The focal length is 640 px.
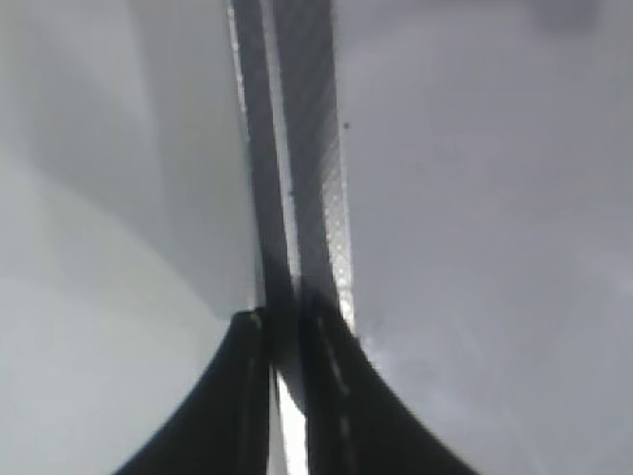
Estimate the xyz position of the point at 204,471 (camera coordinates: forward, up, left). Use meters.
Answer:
(0.072, -0.026, 0.012)

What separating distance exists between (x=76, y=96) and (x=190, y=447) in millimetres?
66

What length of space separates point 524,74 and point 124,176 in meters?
0.073

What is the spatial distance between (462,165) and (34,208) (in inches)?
3.14

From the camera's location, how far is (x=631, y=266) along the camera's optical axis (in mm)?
125

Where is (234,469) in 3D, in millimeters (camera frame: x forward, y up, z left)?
(76, -27, 10)

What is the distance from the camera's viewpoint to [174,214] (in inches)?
4.72

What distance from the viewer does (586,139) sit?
113 mm

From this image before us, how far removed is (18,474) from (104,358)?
0.124 feet

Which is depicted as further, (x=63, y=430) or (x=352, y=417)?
(x=63, y=430)

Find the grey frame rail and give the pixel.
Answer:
(290, 96)

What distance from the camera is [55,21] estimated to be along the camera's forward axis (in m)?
0.105

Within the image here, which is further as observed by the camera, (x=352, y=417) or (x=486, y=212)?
(x=486, y=212)

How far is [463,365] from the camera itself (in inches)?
5.16

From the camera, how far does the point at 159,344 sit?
0.132m

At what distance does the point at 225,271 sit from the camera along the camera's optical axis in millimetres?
123

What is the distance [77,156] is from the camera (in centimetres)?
11.5
